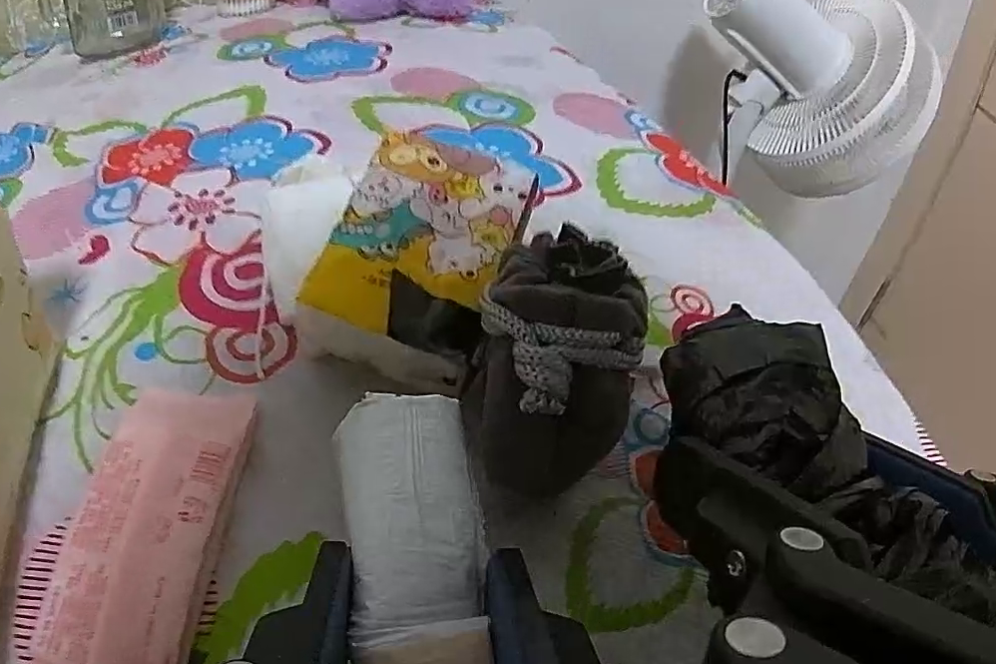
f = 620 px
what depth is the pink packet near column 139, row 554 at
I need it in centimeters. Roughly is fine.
13 centimeters
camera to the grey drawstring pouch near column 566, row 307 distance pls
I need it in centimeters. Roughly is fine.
13 centimeters
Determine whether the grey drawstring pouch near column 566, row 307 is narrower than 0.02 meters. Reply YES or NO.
NO
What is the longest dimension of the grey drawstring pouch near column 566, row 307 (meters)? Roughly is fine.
0.06 meters
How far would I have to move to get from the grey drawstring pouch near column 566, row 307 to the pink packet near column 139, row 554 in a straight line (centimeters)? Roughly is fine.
11 centimeters
